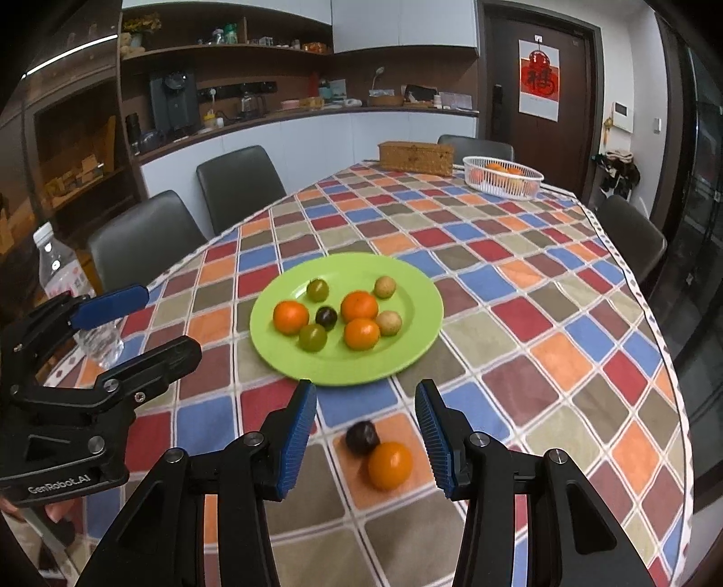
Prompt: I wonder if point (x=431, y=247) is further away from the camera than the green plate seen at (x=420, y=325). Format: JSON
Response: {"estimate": true}

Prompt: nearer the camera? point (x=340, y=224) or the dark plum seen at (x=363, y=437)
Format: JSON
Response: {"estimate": "dark plum seen at (x=363, y=437)"}

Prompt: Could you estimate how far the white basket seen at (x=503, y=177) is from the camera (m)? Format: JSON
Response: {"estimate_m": 0.641}

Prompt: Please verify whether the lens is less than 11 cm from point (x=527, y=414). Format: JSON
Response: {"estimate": false}

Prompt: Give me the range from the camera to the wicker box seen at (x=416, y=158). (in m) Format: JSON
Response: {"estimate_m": 0.823}

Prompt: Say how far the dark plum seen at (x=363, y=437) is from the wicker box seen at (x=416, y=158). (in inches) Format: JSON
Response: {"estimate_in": 35.0}

